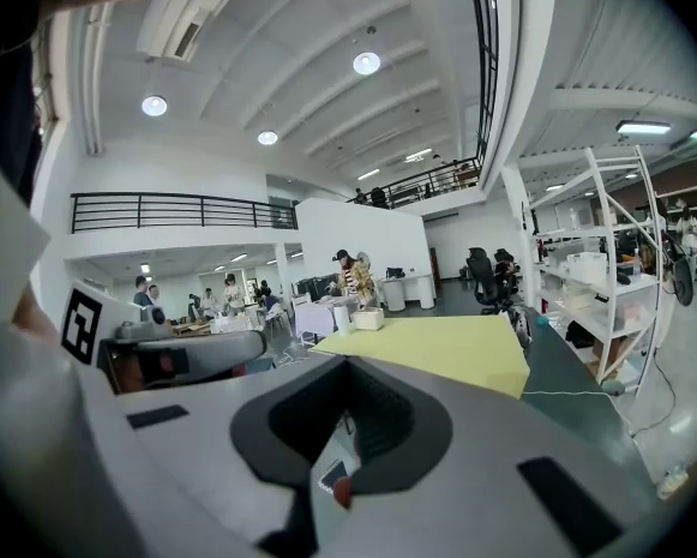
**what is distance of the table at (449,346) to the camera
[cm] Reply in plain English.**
In camera coordinates, the table at (449,346) has a depth of 83.9 centimeters.

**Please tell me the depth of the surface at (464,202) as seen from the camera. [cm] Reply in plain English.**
The distance between the lens and the surface at (464,202) is 445.2 centimeters.

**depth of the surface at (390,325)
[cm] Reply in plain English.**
The surface at (390,325) appears at a camera distance of 131.5 centimeters.

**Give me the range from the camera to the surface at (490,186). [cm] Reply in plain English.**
The depth of the surface at (490,186) is 324.8 centimeters.

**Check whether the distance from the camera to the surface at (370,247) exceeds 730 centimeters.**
nope

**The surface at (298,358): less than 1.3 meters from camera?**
nope

